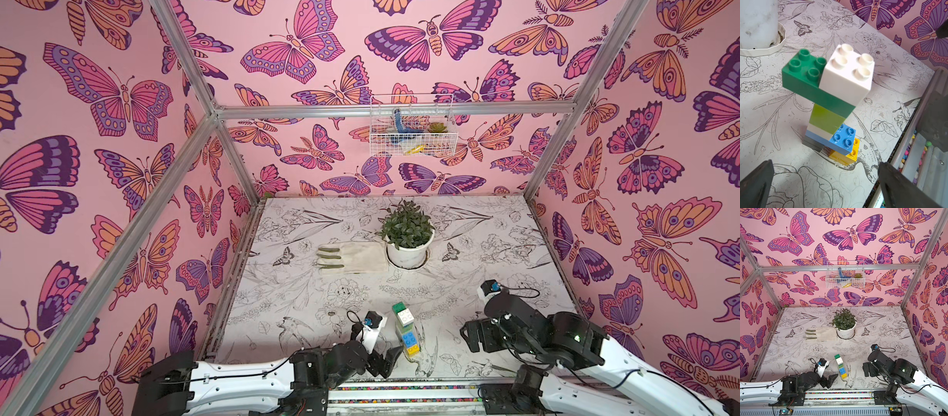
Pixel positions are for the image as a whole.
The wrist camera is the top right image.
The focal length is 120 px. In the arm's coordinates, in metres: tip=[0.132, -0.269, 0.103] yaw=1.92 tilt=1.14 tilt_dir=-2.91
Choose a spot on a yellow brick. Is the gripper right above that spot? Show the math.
Yellow brick: at (846, 158)
Where the gripper would land: (809, 181)
Offset right in the picture ≈ 0.046 m
Offset up in the picture ≈ 0.025 m
Picture right, in the arm's axes = (cos(yaw), sin(yaw)) = (cos(1.92), sin(1.92)) = (-0.342, 0.940)
Picture up, in the arm's axes = (-sin(yaw), cos(yaw)) = (-0.940, -0.342)
Move = offset right × picture right + offset up × picture up = 0.046 × (-0.342, 0.940) + 0.025 × (-0.940, -0.342) = (-0.039, 0.035) m
New position = tip + move = (0.132, -0.269) + (-0.039, 0.035) = (0.093, -0.234) m
Length of the move = √((-0.039)² + 0.035²) = 0.052 m
Lined up (within 0.02 m)? 0.052 ≥ 0.02, so no
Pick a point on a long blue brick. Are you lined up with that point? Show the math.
Long blue brick: at (842, 138)
Where the gripper would land: (809, 181)
Offset right in the picture ≈ 0.031 m
Offset up in the picture ≈ 0.041 m
Picture right, in the arm's axes = (cos(yaw), sin(yaw)) = (cos(1.92), sin(1.92)) = (-0.342, 0.940)
Picture up, in the arm's axes = (-sin(yaw), cos(yaw)) = (-0.940, -0.342)
Move = offset right × picture right + offset up × picture up = 0.031 × (-0.342, 0.940) + 0.041 × (-0.940, -0.342) = (-0.049, 0.015) m
New position = tip + move = (0.132, -0.269) + (-0.049, 0.015) = (0.083, -0.254) m
Length of the move = √((-0.049)² + 0.015²) = 0.051 m
Lined up (within 0.02 m)? 0.051 ≥ 0.02, so no
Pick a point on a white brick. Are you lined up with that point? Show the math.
White brick: at (845, 77)
Where the gripper would land: (809, 181)
Offset right in the picture ≈ -0.004 m
Offset up in the picture ≈ 0.039 m
Picture right, in the arm's axes = (cos(yaw), sin(yaw)) = (cos(1.92), sin(1.92)) = (-0.342, 0.940)
Picture up, in the arm's axes = (-sin(yaw), cos(yaw)) = (-0.940, -0.342)
Move = offset right × picture right + offset up × picture up = -0.004 × (-0.342, 0.940) + 0.039 × (-0.940, -0.342) = (-0.035, -0.017) m
New position = tip + move = (0.132, -0.269) + (-0.035, -0.017) = (0.097, -0.286) m
Length of the move = √((-0.035)² + (-0.017)²) = 0.039 m
Lined up (within 0.02 m)? 0.039 ≥ 0.02, so no
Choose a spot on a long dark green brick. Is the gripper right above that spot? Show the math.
Long dark green brick: at (803, 75)
Where the gripper would land: (809, 181)
Offset right in the picture ≈ -0.030 m
Offset up in the picture ≈ 0.051 m
Picture right, in the arm's axes = (cos(yaw), sin(yaw)) = (cos(1.92), sin(1.92)) = (-0.342, 0.940)
Picture up, in the arm's axes = (-sin(yaw), cos(yaw)) = (-0.940, -0.342)
Move = offset right × picture right + offset up × picture up = -0.030 × (-0.342, 0.940) + 0.051 × (-0.940, -0.342) = (-0.038, -0.046) m
New position = tip + move = (0.132, -0.269) + (-0.038, -0.046) = (0.094, -0.315) m
Length of the move = √((-0.038)² + (-0.046)²) = 0.060 m
Lined up (within 0.02 m)? 0.060 ≥ 0.02, so no
